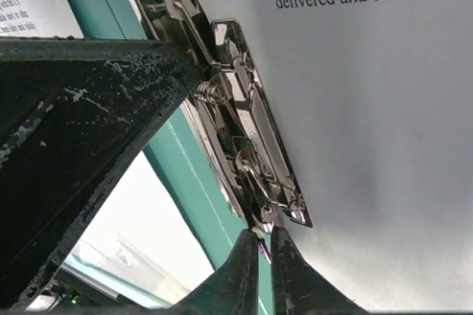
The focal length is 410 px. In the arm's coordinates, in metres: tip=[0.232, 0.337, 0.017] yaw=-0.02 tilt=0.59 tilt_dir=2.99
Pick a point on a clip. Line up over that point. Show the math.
Clip: at (243, 128)
Where the gripper would land: (269, 232)
Offset right in the image ≈ -0.007 m
Offset up in the image ≈ 0.046 m
Image right, in the arm's axes = (cos(yaw), sin(yaw)) = (cos(-0.02), sin(-0.02)) = (1.000, -0.020)
Image up, in the arm's axes = (-sin(yaw), cos(yaw)) = (0.020, 1.000)
Move = offset right × image right + offset up × image up = -0.007 × (1.000, -0.020) + 0.046 × (0.020, 1.000) = (-0.006, 0.046) m
New position = tip + move = (0.232, 0.337) + (-0.006, 0.046) = (0.226, 0.383) m
Length of the move = √((-0.006)² + 0.046²) = 0.046 m
Already lined up (within 0.02 m)? 0.046 ≥ 0.02, so no
